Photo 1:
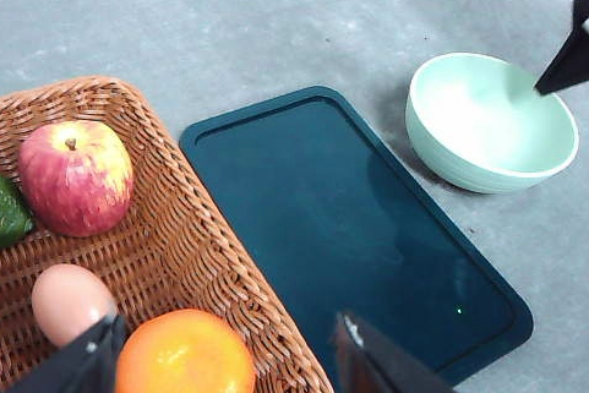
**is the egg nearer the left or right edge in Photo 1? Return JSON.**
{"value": "left"}

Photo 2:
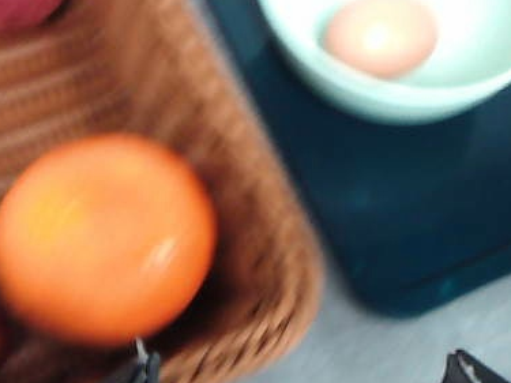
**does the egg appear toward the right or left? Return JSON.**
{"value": "right"}

